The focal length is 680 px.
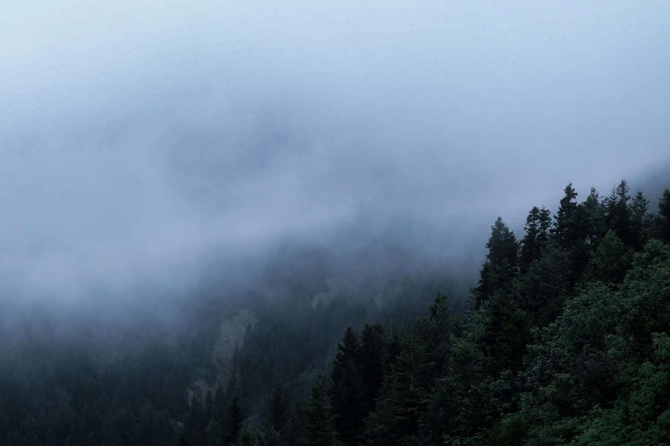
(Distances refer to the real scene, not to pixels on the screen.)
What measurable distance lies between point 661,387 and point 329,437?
29.3m

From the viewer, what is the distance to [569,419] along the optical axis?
1450 inches

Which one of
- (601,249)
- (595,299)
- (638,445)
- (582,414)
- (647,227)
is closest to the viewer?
(638,445)

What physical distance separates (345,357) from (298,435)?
416 inches

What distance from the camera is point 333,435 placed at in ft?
188

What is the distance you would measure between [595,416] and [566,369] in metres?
8.85

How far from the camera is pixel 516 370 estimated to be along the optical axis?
5091cm

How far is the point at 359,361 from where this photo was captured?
2905 inches

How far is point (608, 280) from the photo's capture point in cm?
5730

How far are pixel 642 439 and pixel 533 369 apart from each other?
16.1 metres

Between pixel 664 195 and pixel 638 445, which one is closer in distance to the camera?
pixel 638 445

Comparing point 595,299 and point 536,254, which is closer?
point 595,299

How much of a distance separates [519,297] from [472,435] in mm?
19935

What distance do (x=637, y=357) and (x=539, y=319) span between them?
17.5 meters

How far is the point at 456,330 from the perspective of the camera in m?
70.9

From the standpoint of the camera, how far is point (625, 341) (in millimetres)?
40399

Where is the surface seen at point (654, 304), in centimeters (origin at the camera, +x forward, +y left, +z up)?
(4259, -1729, -460)

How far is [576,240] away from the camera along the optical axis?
7595 cm

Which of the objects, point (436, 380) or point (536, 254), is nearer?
point (436, 380)

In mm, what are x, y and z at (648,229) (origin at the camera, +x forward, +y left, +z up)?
(72167, -28812, -622)

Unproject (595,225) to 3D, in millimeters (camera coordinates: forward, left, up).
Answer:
(75732, -25428, -244)

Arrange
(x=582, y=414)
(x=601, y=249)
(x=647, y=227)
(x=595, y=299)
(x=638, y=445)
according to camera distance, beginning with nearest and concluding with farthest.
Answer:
(x=638, y=445) < (x=582, y=414) < (x=595, y=299) < (x=601, y=249) < (x=647, y=227)

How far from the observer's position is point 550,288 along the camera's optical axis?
61.6 metres
